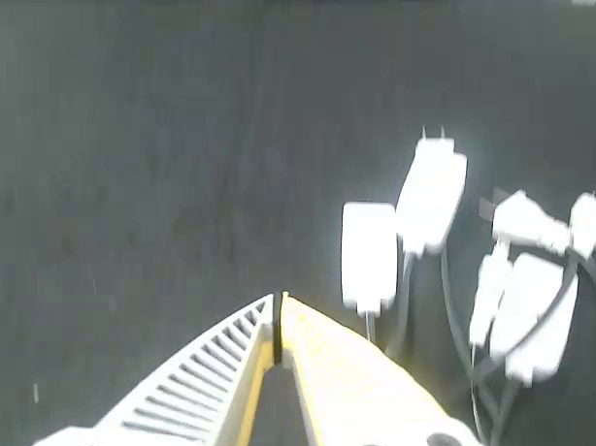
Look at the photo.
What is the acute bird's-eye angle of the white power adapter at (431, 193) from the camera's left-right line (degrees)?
Approx. 70 deg
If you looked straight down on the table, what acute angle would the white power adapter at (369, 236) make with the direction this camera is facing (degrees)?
Approx. 11 deg
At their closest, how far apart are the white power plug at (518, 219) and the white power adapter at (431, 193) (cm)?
Approx. 2 cm
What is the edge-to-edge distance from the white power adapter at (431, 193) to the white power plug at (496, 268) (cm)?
Approx. 2 cm
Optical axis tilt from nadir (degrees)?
Approx. 33 deg
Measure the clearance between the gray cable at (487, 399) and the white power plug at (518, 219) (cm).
Approx. 3 cm
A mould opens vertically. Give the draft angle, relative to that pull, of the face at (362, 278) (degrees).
Approx. 79 deg
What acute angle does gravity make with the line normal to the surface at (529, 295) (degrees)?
Approx. 10 deg
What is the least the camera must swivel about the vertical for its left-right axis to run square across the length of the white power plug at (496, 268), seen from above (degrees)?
Approx. 32 deg
